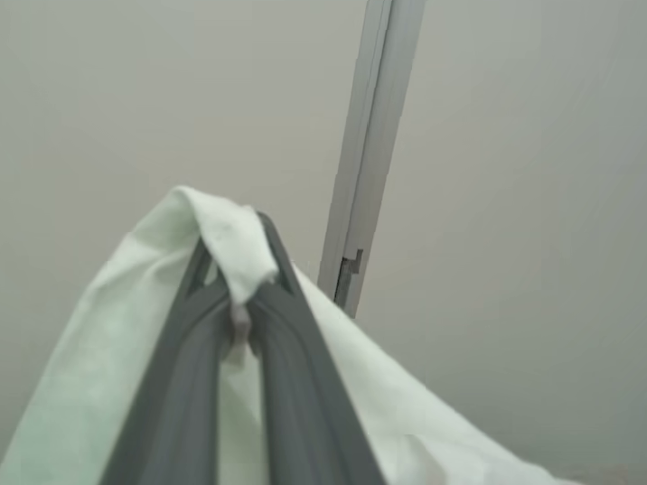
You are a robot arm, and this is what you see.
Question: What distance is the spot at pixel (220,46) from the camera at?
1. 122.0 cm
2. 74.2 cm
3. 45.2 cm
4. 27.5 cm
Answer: 3

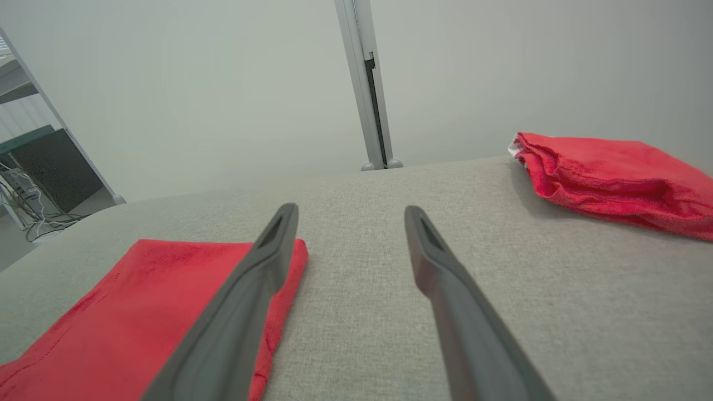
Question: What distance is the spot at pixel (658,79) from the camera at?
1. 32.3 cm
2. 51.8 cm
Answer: 2

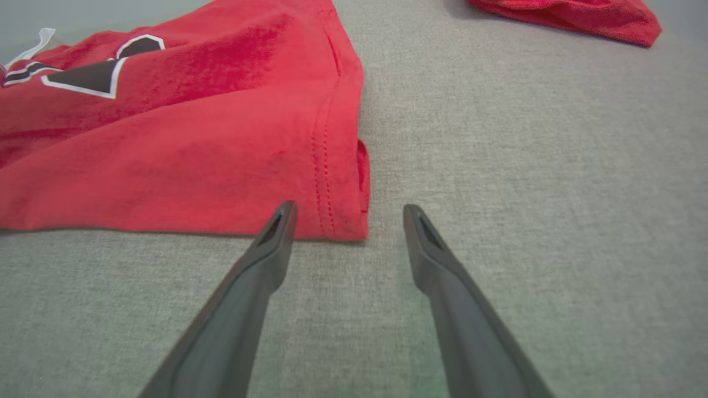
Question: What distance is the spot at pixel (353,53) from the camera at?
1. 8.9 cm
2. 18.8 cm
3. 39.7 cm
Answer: 2

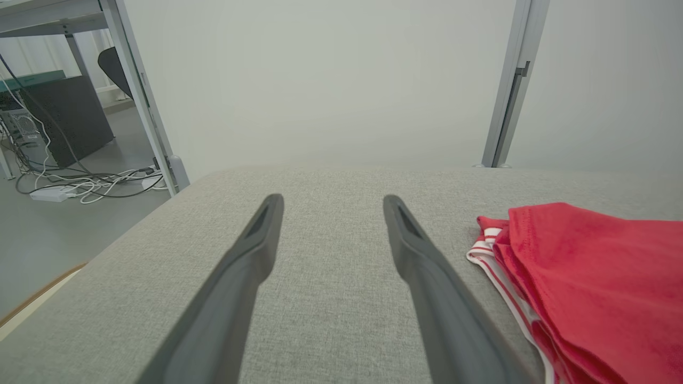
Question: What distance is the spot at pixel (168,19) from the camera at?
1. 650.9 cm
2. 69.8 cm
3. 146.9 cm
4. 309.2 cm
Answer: 2

